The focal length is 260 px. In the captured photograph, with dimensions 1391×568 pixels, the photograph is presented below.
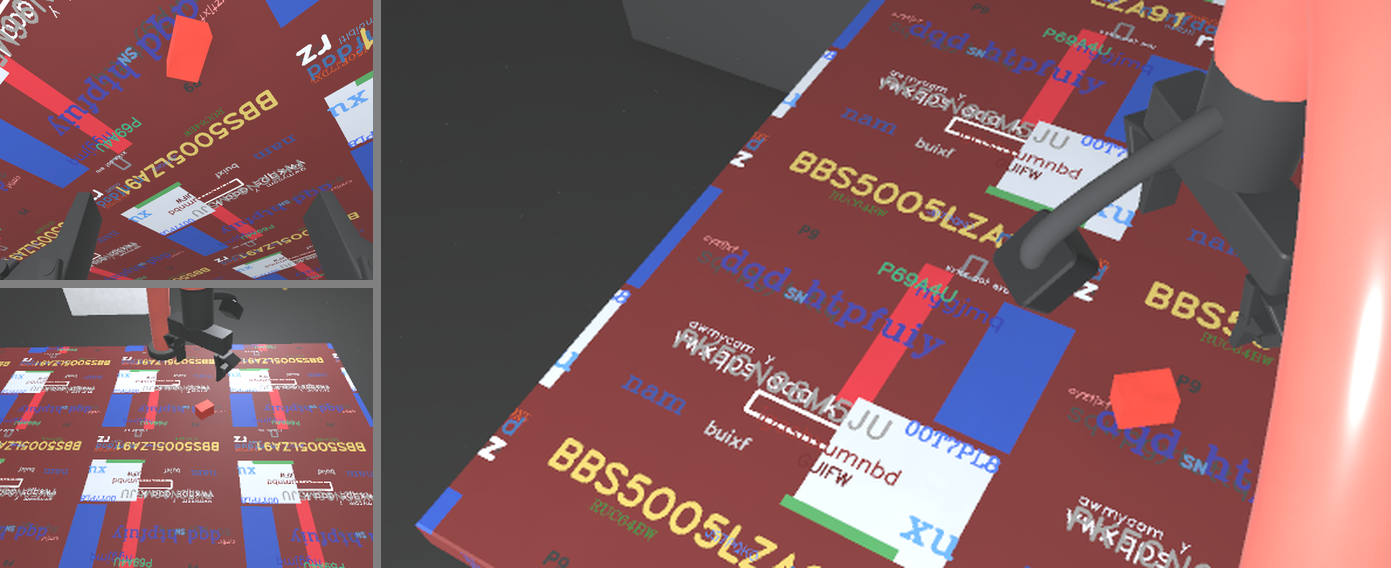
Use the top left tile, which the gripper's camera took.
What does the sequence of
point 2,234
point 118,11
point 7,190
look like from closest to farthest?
point 118,11, point 7,190, point 2,234

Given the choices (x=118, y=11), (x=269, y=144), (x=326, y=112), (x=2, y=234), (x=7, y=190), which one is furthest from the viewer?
(x=2, y=234)

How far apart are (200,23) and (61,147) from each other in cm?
19.1

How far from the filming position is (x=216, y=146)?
0.285 meters

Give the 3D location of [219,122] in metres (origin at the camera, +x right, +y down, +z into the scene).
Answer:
(0.034, -0.017, 0.262)

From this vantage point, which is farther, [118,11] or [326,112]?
[326,112]

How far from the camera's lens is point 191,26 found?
0.586ft

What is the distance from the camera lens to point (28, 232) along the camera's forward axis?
38.9 centimetres

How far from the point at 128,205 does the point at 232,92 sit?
0.715 ft

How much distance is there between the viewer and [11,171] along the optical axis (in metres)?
0.295

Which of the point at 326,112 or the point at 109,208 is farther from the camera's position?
the point at 109,208

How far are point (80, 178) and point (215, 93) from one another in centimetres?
19.3

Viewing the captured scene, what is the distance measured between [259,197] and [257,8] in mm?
252

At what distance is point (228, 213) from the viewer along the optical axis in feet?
1.259

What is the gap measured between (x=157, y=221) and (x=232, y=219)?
4.55 inches

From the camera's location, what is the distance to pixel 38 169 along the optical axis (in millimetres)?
295

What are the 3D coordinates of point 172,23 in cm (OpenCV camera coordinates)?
(-1.1, -8.8, 19.3)

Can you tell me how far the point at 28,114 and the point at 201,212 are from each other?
25.6 centimetres

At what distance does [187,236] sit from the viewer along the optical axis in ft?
1.399

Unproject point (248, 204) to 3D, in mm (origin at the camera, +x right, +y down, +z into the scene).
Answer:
(89, 92, 369)

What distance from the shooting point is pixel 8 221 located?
36.5 centimetres

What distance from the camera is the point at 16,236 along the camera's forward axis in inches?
15.56

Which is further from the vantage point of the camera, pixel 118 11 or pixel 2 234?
pixel 2 234
